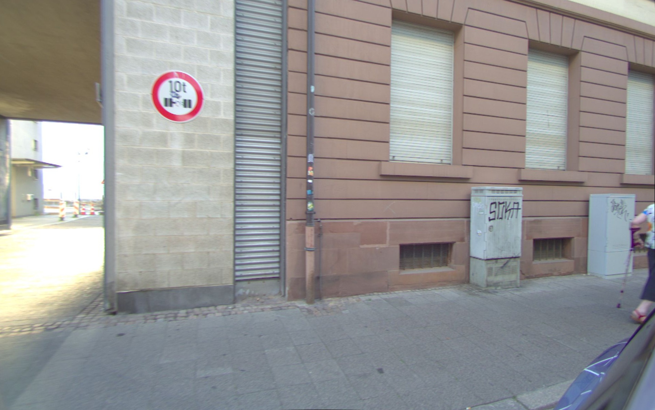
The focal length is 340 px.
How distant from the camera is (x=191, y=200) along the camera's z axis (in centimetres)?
413

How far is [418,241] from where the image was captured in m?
5.13

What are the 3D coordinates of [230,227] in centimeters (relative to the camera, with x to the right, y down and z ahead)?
(-117, 32, 427)

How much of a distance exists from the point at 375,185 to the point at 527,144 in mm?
3081

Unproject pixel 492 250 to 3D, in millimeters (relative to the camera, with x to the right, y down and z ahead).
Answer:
(2569, 730, 5148)

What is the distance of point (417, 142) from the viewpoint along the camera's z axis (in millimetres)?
5397

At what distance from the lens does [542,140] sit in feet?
20.5

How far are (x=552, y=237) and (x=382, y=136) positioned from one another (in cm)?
399

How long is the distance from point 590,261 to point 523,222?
2.22 meters

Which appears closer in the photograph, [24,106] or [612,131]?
[612,131]

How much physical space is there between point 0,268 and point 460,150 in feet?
27.6

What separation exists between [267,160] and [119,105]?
181cm

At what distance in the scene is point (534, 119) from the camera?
20.2ft

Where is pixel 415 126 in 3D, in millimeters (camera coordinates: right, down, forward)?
(1475, -1143, 5396)

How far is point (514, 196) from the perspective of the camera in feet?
17.3

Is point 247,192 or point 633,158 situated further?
point 633,158

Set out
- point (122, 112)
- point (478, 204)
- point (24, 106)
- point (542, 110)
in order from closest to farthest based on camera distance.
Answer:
point (122, 112) < point (478, 204) < point (542, 110) < point (24, 106)

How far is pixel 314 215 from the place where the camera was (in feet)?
14.6

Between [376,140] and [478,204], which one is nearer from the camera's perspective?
[376,140]

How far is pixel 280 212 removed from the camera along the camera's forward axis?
4.69 meters

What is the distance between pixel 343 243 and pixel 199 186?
2020 millimetres

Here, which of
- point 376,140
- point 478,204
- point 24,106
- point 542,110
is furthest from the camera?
point 24,106

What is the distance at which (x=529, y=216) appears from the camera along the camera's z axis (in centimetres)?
587
